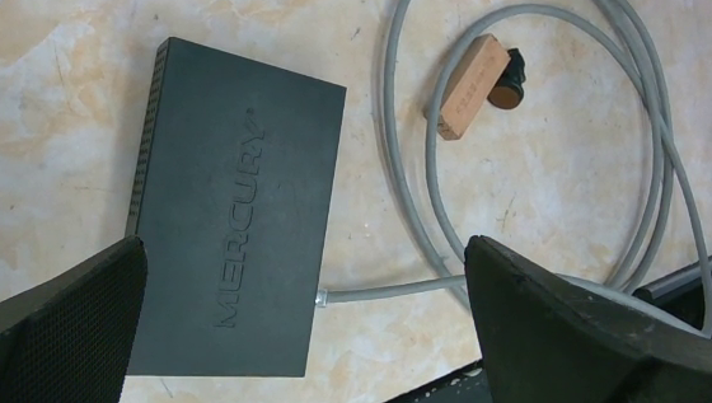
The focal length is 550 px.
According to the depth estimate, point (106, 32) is 10 in from the camera.
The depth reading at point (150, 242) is 10 in.
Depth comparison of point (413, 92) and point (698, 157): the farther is point (698, 157).
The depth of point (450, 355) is 15 in.
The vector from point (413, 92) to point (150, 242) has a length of 8 in.
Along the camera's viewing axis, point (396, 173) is 14 in out.
